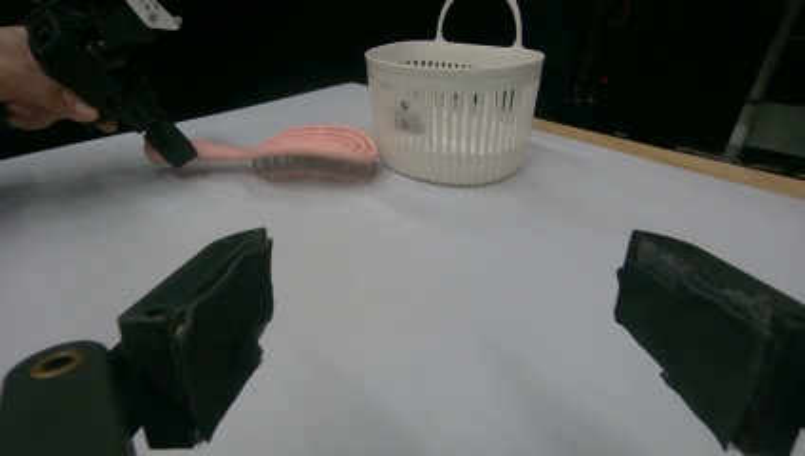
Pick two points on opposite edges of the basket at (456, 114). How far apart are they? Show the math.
Physical size ≈ 14.0 cm
Edge pixels: (371, 93), (536, 93)
Size in the image = 536 - 371 = 165 px
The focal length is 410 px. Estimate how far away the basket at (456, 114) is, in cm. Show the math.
Distance = focal length × physical size / size in the image = 410 × 14.0 / 165 = 34.8 cm
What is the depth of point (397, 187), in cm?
36.9
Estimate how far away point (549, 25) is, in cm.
156.8
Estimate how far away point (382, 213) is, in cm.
33.0
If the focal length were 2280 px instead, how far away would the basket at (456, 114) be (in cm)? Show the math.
Distance = focal length × physical size / size in the image = 2280 × 14.0 / 165 = 193.5 cm
